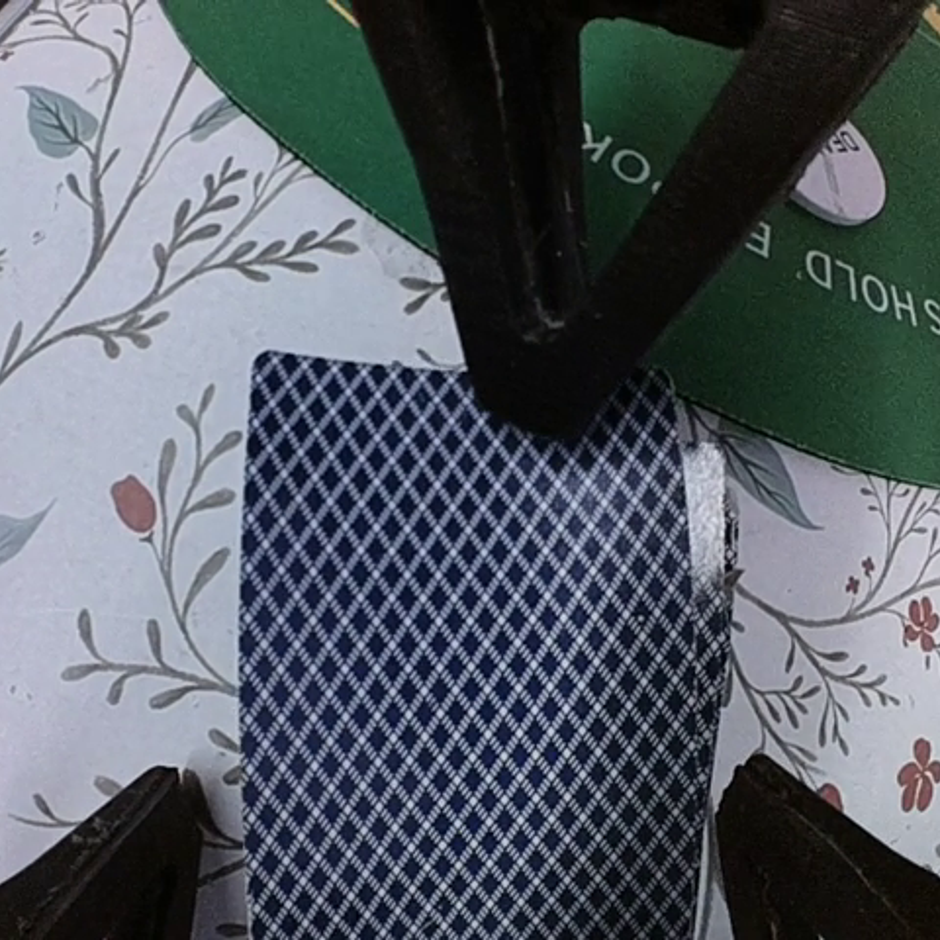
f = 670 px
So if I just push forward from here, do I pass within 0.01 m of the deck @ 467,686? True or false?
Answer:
False
